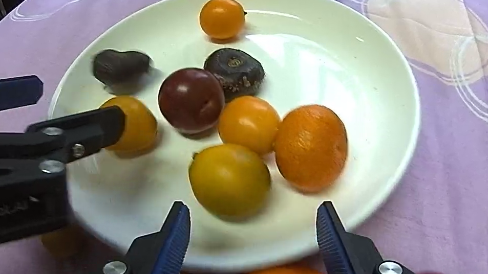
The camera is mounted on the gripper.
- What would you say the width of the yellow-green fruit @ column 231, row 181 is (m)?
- I'd estimate 0.039 metres.
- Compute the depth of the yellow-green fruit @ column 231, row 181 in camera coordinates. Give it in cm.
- The camera is 14.5 centimetres from the yellow-green fruit @ column 231, row 181.
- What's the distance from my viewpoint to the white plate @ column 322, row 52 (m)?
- Its depth is about 0.248 metres.
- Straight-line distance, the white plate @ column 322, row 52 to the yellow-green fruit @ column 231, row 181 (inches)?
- roughly 5.9 inches
